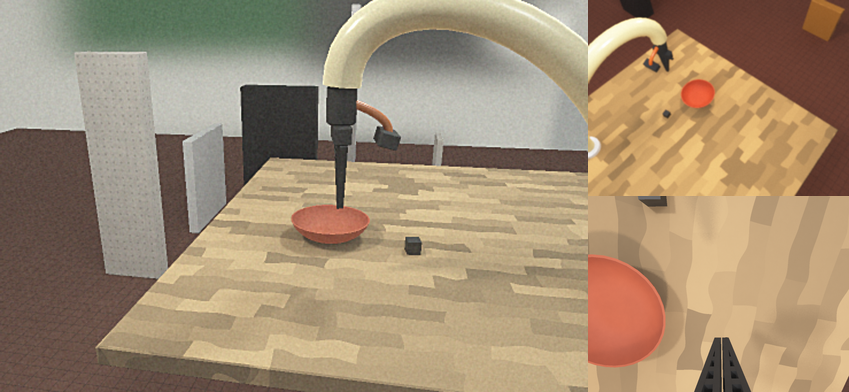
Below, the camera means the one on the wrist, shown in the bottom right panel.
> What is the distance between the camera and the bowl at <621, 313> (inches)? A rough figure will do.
9
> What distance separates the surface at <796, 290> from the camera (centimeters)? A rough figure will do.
23
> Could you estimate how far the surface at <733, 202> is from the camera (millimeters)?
192
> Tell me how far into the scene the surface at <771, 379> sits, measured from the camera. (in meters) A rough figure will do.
0.27
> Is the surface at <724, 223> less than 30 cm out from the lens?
yes
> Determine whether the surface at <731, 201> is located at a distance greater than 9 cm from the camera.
yes
